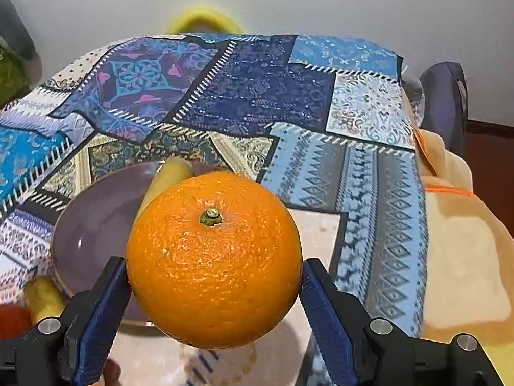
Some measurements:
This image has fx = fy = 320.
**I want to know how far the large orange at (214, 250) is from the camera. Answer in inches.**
3.7 inches

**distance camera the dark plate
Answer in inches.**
11.0 inches

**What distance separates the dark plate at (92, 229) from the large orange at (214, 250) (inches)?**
8.6 inches

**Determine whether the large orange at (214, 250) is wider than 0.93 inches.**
yes

